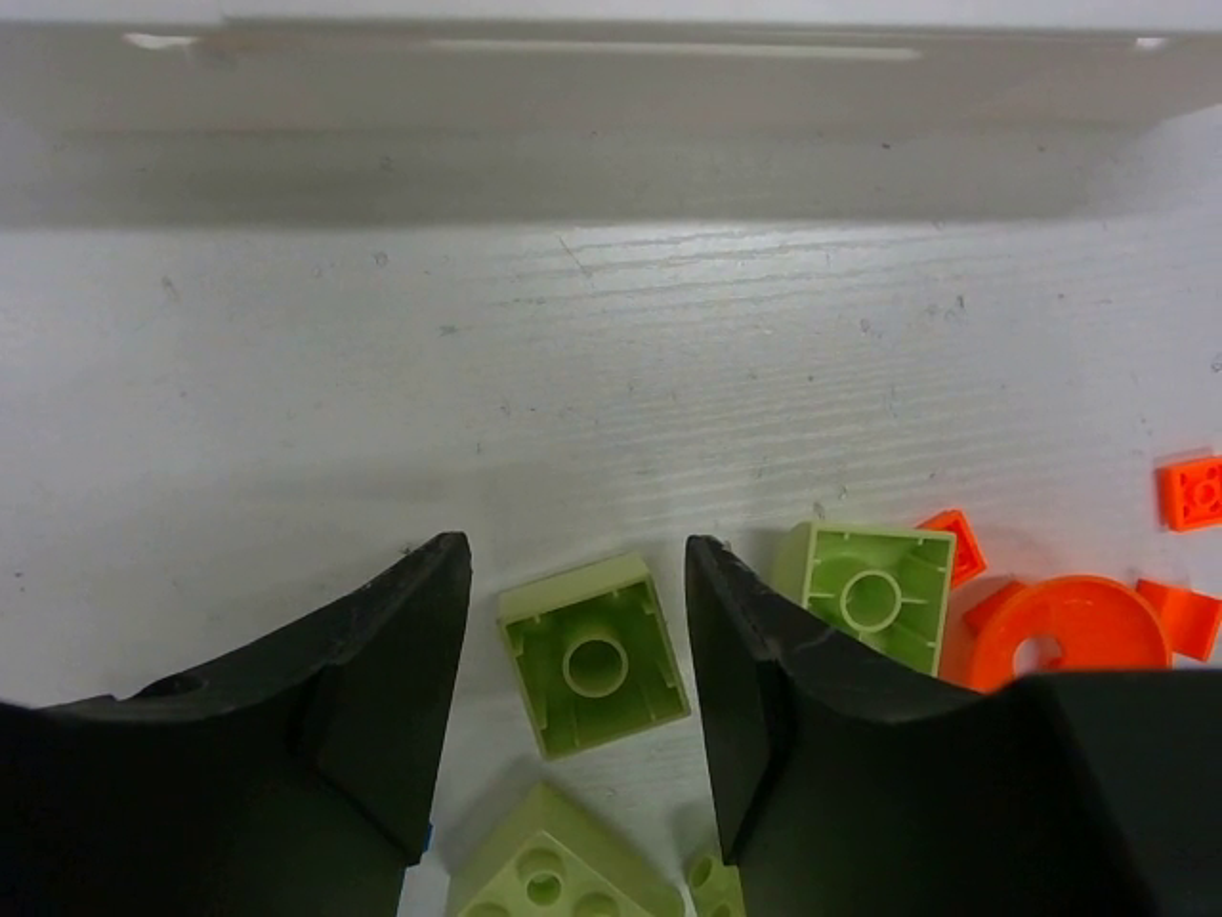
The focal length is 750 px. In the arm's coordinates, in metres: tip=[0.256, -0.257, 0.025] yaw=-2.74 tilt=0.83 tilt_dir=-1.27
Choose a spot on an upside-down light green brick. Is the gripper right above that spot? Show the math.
Upside-down light green brick: pixel (594, 660)
Spot straight below the gripper: (581, 536)
Offset right in the picture ≈ 0.002 m
Offset up in the picture ≈ -0.025 m
Picture right, in the arm's axes = (cos(yaw), sin(yaw)) = (cos(-2.74), sin(-2.74)) = (-0.920, -0.391)
Picture up, in the arm's axes = (-sin(yaw), cos(yaw)) = (0.391, -0.920)
Move = offset right × picture right + offset up × picture up = 0.002 × (-0.920, -0.391) + (-0.025) × (0.391, -0.920) = (-0.012, 0.022) m
New position = tip + move = (0.256, -0.257) + (-0.012, 0.022) = (0.244, -0.235) m
Distance to move = √((-0.012)² + 0.022²) = 0.025 m
Lined up (within 0.02 m)? 0.025 ≥ 0.02, so no
